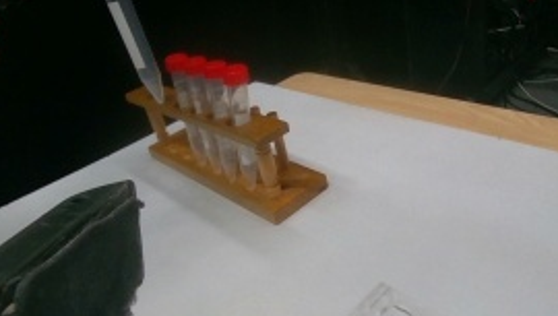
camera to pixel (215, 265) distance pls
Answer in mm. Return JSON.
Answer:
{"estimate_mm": 366}
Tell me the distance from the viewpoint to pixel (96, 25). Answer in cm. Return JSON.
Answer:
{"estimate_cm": 105.1}
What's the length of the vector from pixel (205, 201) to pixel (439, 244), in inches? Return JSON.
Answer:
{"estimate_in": 9.0}
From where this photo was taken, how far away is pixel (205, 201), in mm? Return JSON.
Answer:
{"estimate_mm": 451}
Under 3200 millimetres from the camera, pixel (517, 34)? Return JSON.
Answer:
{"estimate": true}
